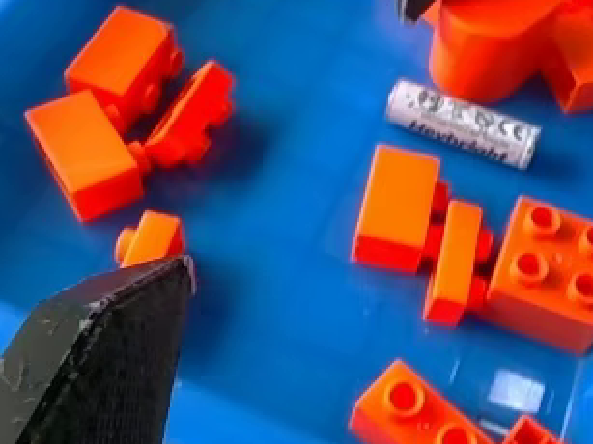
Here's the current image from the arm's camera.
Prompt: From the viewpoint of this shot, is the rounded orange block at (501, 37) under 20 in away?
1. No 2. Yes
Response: 2

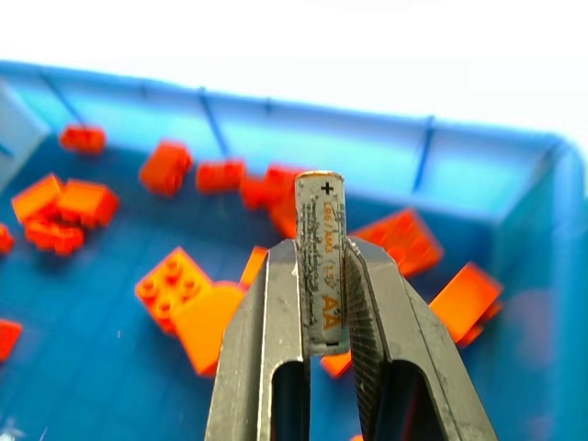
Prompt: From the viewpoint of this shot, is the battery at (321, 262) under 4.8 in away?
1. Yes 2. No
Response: 1

